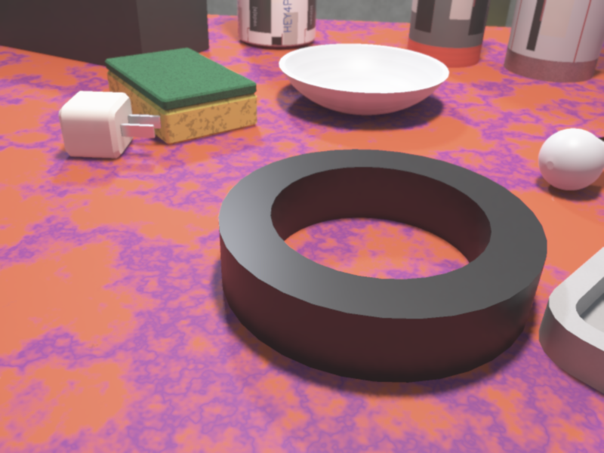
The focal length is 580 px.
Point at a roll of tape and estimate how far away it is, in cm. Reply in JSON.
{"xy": [373, 309], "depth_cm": 15.8}
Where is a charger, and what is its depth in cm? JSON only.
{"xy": [103, 124], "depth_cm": 27.8}
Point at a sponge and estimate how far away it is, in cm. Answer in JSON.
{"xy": [184, 93], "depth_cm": 30.1}
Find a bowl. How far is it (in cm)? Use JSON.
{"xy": [363, 75], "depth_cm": 39.9}
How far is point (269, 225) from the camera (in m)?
0.194
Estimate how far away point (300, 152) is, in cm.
30.4
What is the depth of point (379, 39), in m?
0.516
